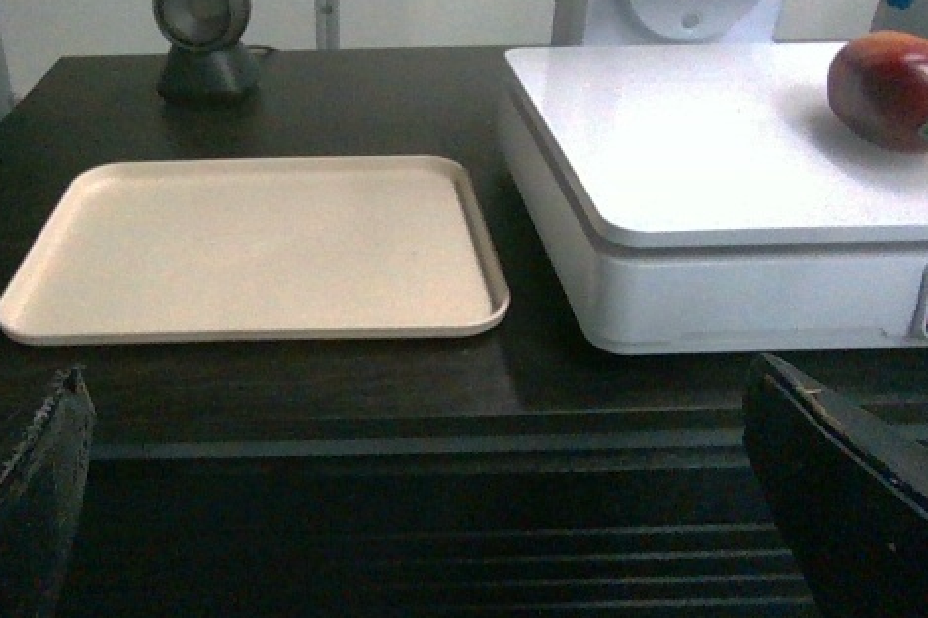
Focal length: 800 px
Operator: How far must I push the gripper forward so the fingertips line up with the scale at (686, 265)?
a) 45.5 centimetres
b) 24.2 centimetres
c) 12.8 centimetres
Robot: b
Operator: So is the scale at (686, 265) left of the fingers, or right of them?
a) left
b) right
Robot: b
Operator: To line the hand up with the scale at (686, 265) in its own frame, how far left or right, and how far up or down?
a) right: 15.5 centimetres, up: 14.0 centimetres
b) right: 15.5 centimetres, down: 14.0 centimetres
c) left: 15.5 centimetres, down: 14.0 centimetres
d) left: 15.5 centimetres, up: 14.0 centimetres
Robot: b
